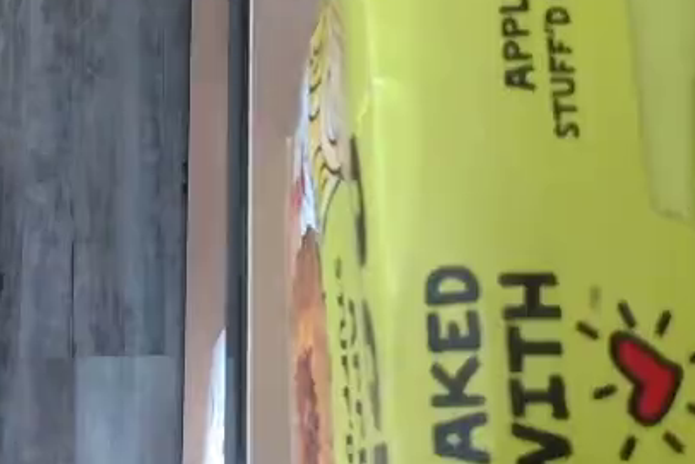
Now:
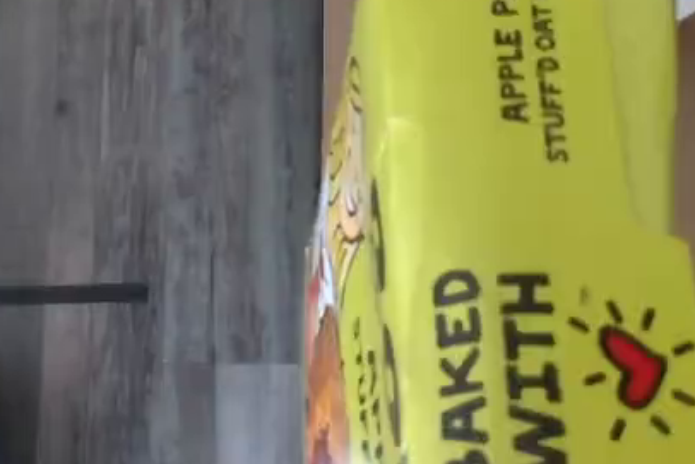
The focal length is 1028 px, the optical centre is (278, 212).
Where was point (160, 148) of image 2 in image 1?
[17, 129]
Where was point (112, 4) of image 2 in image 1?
out of view
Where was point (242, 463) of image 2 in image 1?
[103, 460]
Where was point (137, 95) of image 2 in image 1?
out of view
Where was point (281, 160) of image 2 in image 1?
[148, 143]
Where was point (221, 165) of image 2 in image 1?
[84, 147]
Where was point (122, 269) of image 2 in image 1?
out of view
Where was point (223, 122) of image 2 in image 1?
[86, 102]
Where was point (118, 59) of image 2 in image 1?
out of view
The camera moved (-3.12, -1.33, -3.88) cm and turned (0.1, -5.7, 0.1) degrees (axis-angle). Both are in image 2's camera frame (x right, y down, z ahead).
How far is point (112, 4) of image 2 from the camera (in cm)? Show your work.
In image 1: out of view, so can't triangulate
Estimated depth ≈ 111.9 cm
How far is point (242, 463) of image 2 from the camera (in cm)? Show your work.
In image 1: (103, 460)
Lens distortion: small
With the camera's turn undone = (103, 460) rotated by (-0.1, 5.7, -0.1) degrees = (207, 459)
Shift in x = 207 − 242 = -35 px
Pixels from centre = 207 − 278 = -71 px
Depth = (focal length × move right − pixels from centre × move ahead) ÷ shift = (1028 × (-3.12) − (-71) × (-3.88)) ÷ (-35) = (-3207.36 − 275.48) ÷ (-35) = -3482.84 ÷ (-35) = 99.5 cm
